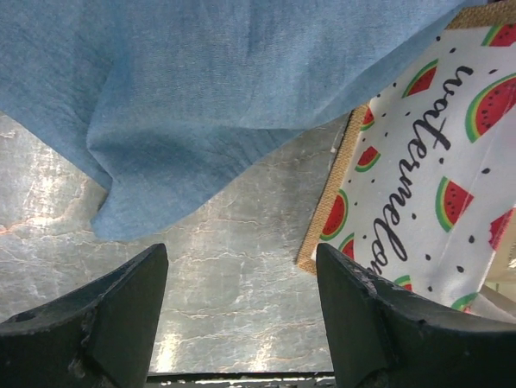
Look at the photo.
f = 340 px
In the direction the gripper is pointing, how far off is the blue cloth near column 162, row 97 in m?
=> 0.084 m
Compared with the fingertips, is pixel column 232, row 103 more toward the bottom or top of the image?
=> Top
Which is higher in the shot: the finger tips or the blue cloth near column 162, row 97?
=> The blue cloth near column 162, row 97
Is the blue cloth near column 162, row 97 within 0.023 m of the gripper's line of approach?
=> No
